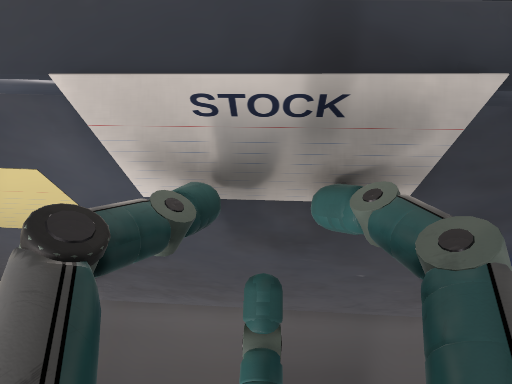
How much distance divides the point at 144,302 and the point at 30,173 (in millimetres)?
413

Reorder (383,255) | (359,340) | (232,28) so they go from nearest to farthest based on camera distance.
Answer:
(232,28) < (383,255) < (359,340)

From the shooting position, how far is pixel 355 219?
10.7 cm

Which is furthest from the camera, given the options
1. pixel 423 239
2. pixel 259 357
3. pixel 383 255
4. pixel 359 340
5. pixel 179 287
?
pixel 359 340

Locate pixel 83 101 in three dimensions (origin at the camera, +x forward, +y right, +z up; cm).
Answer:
(10.0, -5.5, 2.9)

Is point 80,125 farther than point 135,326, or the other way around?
point 135,326

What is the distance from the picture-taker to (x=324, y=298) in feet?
1.21

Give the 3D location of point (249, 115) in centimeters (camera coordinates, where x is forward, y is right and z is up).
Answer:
(10.1, -0.2, 2.5)

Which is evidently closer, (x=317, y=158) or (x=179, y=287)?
(x=317, y=158)

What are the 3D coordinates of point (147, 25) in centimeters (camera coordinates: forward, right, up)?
(10.6, -3.7, 5.7)

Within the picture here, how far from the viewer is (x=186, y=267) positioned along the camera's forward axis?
0.909 feet

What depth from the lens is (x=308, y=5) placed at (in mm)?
110

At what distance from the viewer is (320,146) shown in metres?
0.11

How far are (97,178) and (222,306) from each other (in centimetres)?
37.0

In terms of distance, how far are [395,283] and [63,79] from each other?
293 mm

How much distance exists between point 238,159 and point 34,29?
8.2 centimetres

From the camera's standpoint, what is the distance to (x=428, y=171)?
12.4 centimetres

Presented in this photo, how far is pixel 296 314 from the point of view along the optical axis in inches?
19.31

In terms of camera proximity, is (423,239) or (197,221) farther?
(197,221)

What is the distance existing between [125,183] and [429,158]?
13.0 cm

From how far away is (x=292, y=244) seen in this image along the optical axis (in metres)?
0.21

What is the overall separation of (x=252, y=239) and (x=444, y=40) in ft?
0.48

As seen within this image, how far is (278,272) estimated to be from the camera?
27.5 centimetres
